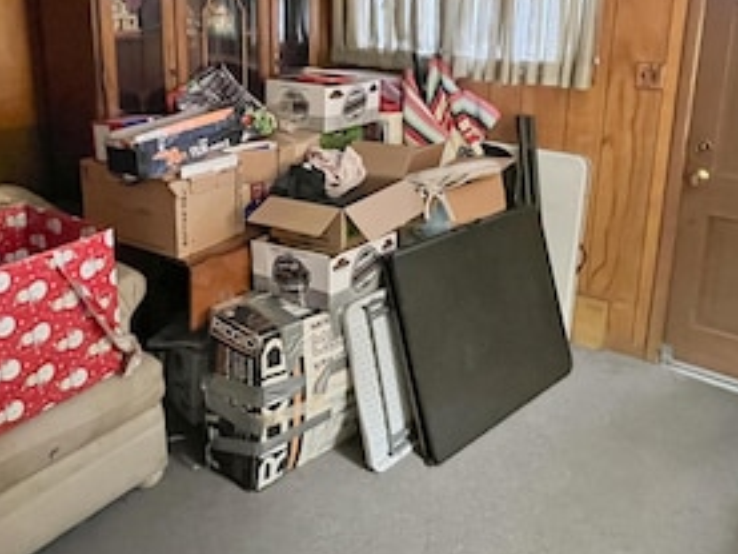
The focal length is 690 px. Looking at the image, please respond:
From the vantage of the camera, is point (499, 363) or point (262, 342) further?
point (499, 363)

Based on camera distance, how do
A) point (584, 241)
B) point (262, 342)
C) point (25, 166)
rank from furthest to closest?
point (584, 241), point (25, 166), point (262, 342)

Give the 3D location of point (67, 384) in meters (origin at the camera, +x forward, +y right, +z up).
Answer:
(1.95, -0.81, -0.27)

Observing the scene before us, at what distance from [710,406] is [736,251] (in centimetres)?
61

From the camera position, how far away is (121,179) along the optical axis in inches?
87.5

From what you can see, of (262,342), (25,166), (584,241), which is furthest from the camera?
(584,241)

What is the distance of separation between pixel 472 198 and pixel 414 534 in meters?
1.22

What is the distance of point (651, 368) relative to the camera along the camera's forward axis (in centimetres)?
303

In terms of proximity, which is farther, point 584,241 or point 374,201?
point 584,241

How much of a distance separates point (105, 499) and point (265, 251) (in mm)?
854

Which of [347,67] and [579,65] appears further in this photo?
[347,67]

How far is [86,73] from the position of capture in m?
2.28

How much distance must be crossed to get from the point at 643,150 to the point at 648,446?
1.12 metres

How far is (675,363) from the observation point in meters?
3.03

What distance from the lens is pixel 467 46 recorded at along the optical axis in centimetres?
297

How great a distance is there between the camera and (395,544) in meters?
2.14

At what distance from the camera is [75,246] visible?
6.04ft

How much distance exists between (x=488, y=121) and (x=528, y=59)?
326 mm

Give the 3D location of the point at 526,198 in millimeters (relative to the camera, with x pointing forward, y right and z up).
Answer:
(3013, 698, 370)

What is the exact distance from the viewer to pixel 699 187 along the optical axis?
2699mm

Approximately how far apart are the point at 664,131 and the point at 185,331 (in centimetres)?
198

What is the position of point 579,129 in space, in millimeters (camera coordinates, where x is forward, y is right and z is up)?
(2880, 910, 654)

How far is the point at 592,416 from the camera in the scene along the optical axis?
8.90ft
